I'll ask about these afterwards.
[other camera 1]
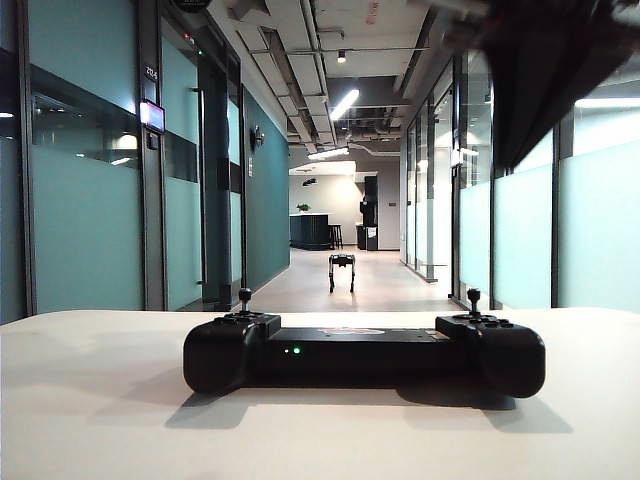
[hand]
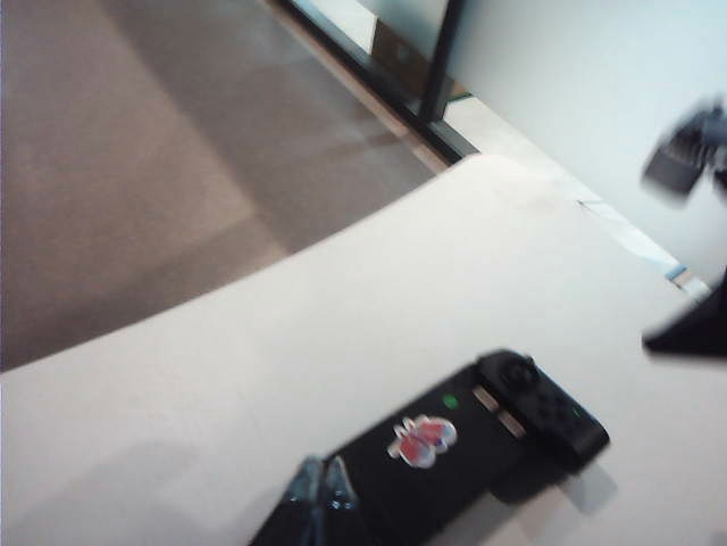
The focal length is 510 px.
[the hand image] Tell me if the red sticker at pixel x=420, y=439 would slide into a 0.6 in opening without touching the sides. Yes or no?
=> No.
